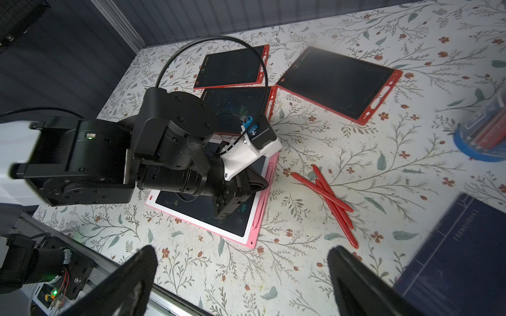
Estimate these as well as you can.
Query: What about the dark blue book at (x=452, y=281), within 60 cm of the jaw tips?
Result: yes
